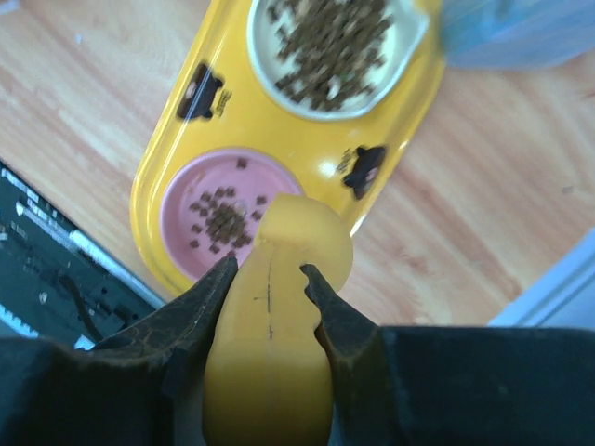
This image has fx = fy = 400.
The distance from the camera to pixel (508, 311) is 41.4cm.
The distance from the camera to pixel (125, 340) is 7.7cm.
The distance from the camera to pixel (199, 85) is 32.2cm.
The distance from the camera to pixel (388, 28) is 31.2cm.
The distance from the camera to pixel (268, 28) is 32.0cm.
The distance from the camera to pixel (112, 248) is 39.0cm.
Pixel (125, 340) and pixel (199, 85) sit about 28.5cm from each other.
